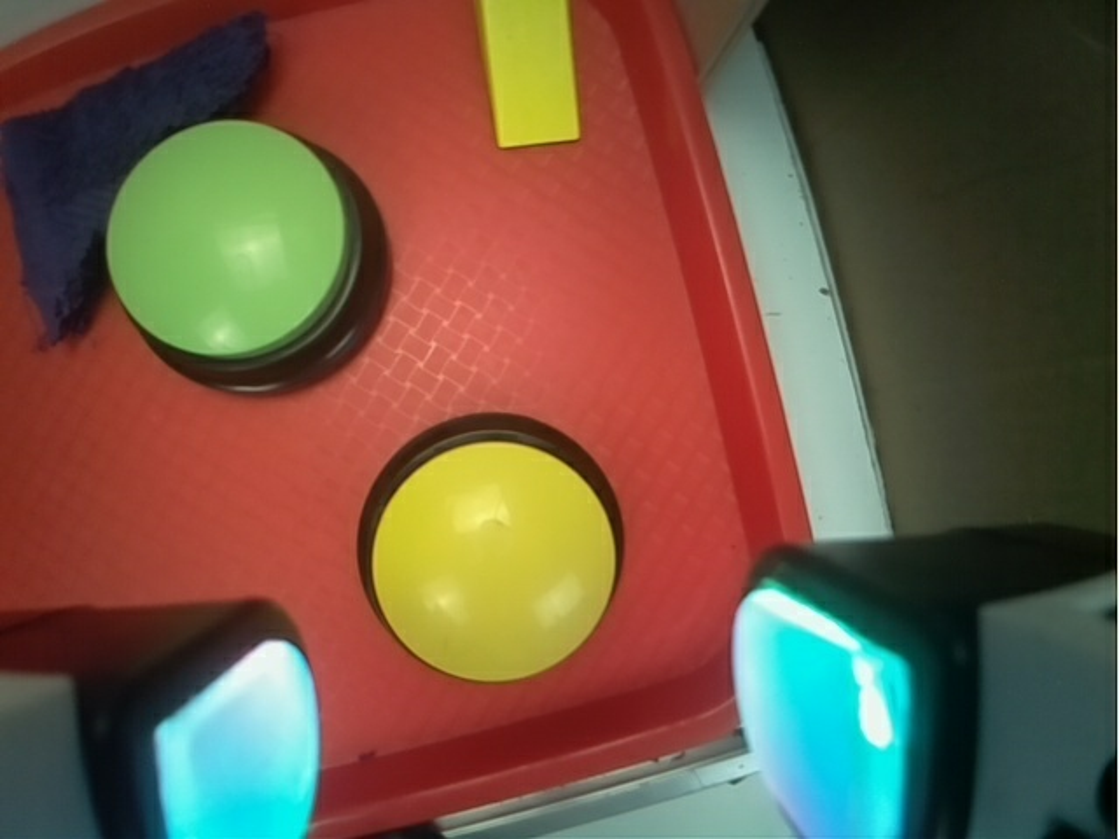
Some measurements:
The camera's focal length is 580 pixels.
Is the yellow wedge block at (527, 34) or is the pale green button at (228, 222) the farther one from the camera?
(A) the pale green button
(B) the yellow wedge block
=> B
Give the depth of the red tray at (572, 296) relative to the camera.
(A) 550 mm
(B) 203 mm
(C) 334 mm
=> B
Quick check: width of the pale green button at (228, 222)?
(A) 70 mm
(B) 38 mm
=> A
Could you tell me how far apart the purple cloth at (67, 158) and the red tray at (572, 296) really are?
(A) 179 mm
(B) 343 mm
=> A
